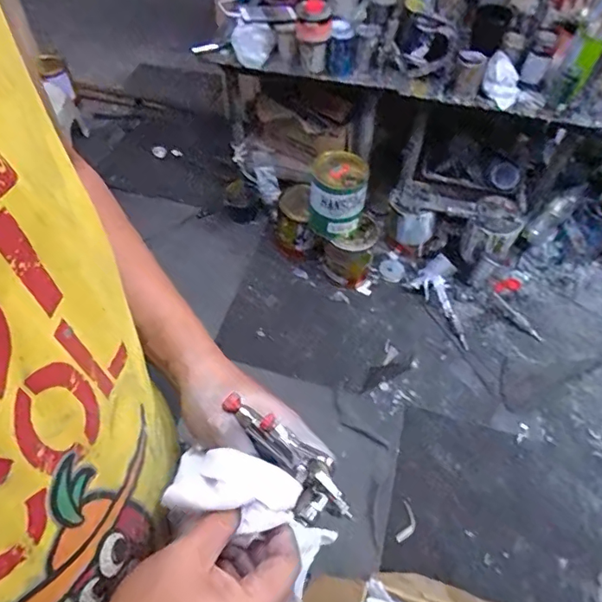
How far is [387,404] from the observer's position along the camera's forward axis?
1.480 metres

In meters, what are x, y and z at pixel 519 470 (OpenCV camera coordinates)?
(0.601, 0.466, 1.377)

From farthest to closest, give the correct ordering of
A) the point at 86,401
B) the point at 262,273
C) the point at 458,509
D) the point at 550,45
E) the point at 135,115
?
the point at 135,115 > the point at 262,273 > the point at 550,45 > the point at 458,509 > the point at 86,401

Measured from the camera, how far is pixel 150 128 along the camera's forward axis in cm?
214.9

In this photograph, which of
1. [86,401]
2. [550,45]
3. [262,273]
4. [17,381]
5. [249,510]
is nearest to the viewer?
[17,381]

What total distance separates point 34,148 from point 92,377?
0.128 meters

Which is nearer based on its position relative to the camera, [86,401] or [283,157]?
[86,401]

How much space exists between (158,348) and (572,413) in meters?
1.446

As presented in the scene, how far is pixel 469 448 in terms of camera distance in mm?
1402

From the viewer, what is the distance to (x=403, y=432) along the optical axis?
1422 millimetres

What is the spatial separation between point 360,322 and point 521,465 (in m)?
0.633

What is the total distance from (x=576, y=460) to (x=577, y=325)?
48.5 centimetres

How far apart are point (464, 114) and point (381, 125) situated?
0.289 m

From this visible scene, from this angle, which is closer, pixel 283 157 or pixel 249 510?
pixel 249 510

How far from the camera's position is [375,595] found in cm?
98.4

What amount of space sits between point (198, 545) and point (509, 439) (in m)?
1.321

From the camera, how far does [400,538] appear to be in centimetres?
124.6

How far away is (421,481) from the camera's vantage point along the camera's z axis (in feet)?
4.407

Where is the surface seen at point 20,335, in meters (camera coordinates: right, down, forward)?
(-0.135, 0.016, 0.241)

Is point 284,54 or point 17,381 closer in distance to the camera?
point 17,381

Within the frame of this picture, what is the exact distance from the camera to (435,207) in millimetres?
1735

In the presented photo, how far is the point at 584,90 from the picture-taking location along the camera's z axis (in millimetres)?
1450

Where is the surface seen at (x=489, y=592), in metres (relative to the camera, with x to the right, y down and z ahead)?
(0.447, 0.692, 1.188)
